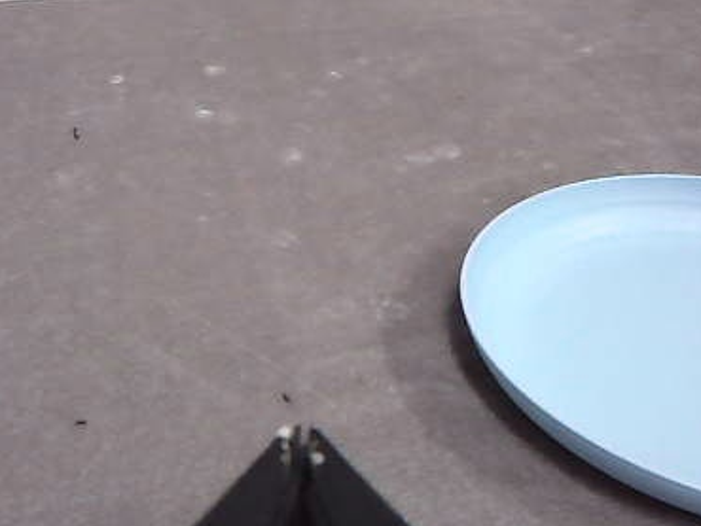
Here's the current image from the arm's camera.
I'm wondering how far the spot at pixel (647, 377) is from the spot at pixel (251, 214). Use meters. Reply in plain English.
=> Roughly 0.200 meters.
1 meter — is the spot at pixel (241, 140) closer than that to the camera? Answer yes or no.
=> yes
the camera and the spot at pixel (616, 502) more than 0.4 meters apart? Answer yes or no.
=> no
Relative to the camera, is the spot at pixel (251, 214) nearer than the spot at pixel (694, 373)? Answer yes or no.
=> no
